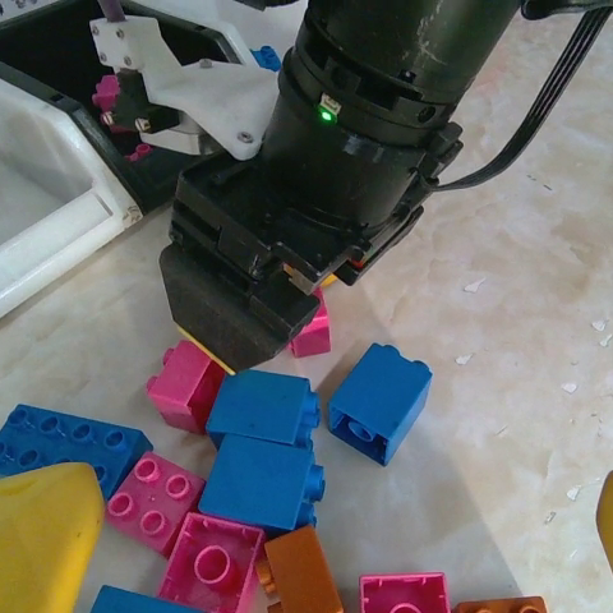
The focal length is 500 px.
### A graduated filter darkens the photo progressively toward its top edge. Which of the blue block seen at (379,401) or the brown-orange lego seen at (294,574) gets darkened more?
the blue block

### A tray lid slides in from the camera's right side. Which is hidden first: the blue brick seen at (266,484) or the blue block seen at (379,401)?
the blue block

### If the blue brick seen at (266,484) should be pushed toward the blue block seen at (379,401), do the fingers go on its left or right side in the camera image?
left

